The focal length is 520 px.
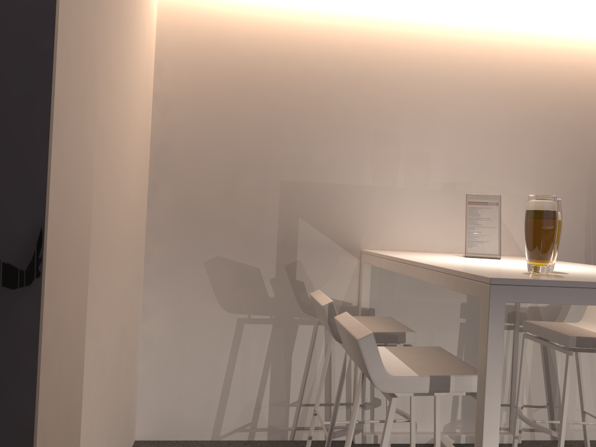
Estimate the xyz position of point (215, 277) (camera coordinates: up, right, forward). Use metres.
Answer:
(-0.30, -0.46, 2.85)

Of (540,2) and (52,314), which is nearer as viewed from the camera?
(52,314)

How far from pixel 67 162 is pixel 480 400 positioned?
1.36 m

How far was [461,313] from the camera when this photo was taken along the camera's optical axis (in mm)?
3021

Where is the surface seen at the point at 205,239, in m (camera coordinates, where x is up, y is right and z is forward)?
(-0.09, -0.51, 2.84)

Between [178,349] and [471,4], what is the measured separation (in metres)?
2.59

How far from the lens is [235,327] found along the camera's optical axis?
9.39 ft

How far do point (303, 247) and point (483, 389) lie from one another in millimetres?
1559

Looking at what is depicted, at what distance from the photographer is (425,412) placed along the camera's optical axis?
9.83ft

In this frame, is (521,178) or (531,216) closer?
(531,216)

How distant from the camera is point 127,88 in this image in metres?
2.19

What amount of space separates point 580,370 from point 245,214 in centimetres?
206

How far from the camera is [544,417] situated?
3.09 m

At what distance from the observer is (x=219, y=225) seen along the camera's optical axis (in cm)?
285

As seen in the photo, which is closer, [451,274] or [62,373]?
[62,373]

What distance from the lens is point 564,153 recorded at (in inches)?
122

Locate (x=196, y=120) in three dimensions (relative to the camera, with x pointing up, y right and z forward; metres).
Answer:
(0.56, -0.56, 2.83)

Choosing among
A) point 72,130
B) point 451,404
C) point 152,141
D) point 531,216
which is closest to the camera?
point 72,130

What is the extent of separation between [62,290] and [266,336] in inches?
61.2

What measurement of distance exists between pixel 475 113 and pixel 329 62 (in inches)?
35.8

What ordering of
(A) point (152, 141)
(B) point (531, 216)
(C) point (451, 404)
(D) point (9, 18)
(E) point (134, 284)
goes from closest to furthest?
(D) point (9, 18)
(B) point (531, 216)
(E) point (134, 284)
(A) point (152, 141)
(C) point (451, 404)

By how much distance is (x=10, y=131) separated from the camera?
1.30 m

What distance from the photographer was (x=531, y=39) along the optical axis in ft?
10.1
